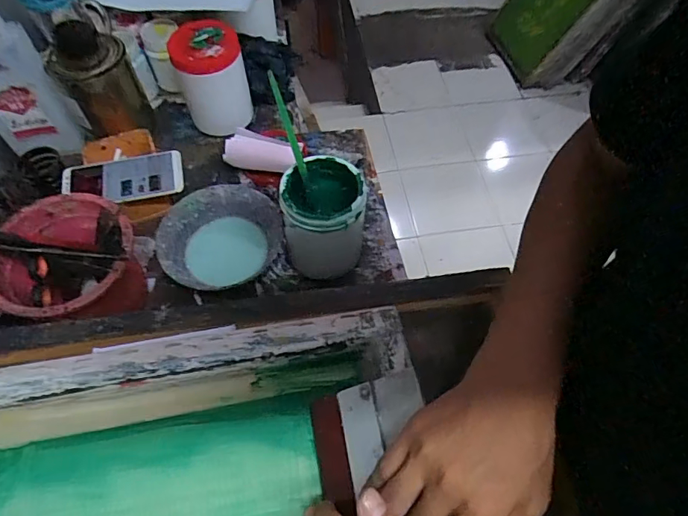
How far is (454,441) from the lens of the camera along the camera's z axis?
0.28m

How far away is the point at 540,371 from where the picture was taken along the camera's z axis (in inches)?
12.22

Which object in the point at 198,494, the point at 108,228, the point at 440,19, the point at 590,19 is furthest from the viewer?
the point at 440,19

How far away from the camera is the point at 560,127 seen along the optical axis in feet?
6.16

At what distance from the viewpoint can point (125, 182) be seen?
25.00 inches

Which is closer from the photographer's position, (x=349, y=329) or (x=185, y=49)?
(x=349, y=329)

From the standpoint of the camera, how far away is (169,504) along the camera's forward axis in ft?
1.15

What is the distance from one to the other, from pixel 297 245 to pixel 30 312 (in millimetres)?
314

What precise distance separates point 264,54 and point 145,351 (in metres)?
0.55

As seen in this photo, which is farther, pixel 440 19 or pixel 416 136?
pixel 440 19

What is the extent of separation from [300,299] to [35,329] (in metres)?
0.24

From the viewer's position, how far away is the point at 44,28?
0.59 metres

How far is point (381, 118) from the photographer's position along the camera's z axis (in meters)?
1.89

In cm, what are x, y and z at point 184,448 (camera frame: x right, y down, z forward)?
(-12.8, 15.2, 37.1)

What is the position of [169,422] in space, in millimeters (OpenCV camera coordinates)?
(-144, 136, 383)

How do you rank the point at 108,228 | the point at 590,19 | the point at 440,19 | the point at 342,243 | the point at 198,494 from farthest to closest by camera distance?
the point at 440,19, the point at 590,19, the point at 342,243, the point at 108,228, the point at 198,494

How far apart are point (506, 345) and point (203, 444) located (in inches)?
9.85

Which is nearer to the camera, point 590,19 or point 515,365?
point 515,365

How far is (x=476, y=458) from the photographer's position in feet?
0.92

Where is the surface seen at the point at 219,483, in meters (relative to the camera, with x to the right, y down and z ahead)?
(-0.097, 0.176, 0.362)

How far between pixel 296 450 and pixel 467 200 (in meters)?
1.64

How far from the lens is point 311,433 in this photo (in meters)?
0.39

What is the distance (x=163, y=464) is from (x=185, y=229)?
34.1 centimetres
